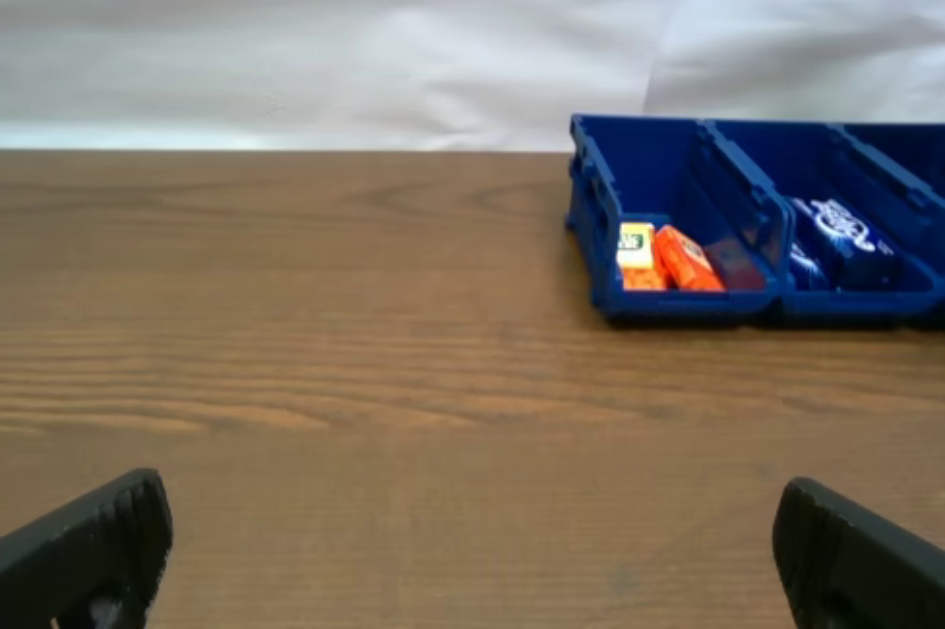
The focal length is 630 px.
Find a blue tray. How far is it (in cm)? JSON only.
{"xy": [884, 167], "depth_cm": 40.5}
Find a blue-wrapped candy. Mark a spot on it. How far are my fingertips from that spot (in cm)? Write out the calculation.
Where the fingertips would meet: pixel (460, 514), depth ≈ 9.6 cm
Blue-wrapped candy: pixel (856, 260), depth ≈ 37.9 cm
Ahead = object depth - fingertip depth = 37.9 - 9.6 = 28.3 cm
Right of the fingertips ≈ 24.2 cm
Down from the fingertips ≈ -4.9 cm
Total distance = √(ahead² + right² + down²) = √(28.3² + 24.2² + (-4.9)²) = 37.6 cm
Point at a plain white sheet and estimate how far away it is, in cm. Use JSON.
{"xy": [82, 39], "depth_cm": 54.9}
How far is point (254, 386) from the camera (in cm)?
34.1
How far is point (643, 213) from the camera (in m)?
0.501
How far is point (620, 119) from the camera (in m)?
0.466
